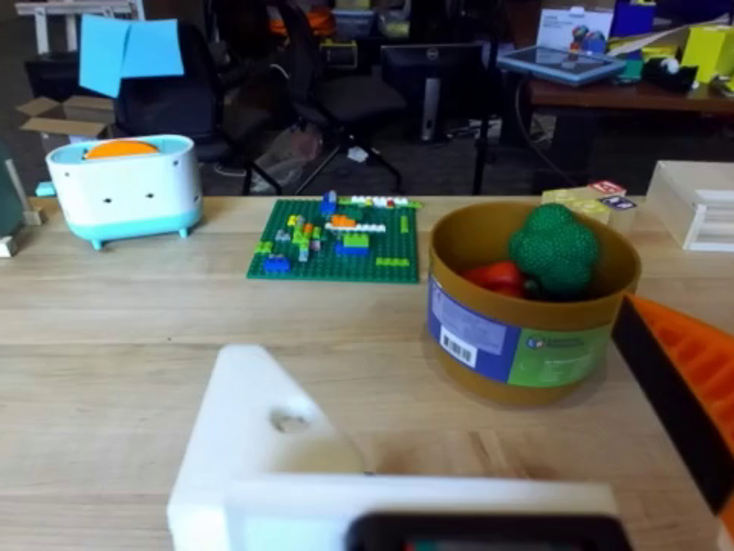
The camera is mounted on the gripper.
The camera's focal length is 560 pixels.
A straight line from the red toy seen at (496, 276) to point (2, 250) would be 470 millimeters long.
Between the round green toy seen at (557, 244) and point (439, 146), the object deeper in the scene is point (439, 146).
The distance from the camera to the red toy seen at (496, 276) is 414 millimeters.
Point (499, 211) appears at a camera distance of 435 millimeters.
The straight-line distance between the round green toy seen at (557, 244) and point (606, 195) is 255 millimeters.
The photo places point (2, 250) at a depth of 540 millimeters.
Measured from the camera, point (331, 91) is 2291 millimeters away.
